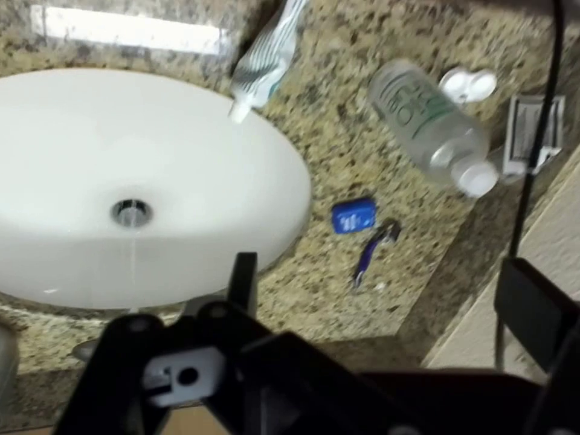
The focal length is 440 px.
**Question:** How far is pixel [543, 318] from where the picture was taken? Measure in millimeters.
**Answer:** 131mm

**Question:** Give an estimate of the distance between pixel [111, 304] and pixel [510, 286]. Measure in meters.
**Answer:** 0.536m

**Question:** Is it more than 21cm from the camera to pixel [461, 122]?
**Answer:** yes

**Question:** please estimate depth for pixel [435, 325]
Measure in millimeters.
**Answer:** 652mm

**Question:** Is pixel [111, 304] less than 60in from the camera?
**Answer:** yes

